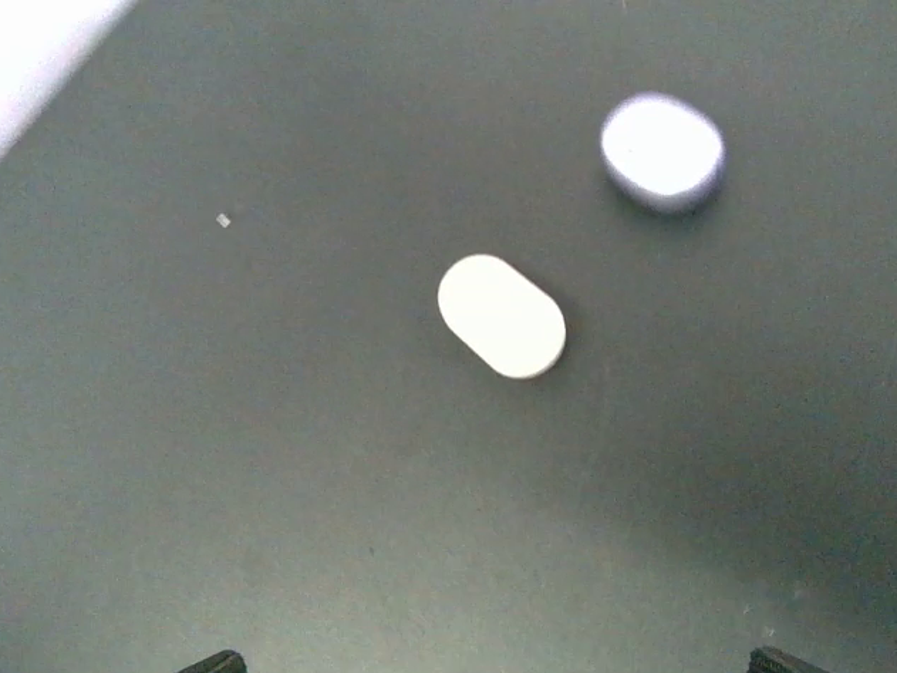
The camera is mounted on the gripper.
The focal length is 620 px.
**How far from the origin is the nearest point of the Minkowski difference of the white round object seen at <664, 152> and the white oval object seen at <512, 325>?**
62 mm.

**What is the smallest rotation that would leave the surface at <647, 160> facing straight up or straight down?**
10 deg.

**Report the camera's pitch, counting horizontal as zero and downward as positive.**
57 deg.

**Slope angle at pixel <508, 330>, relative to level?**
3 deg.

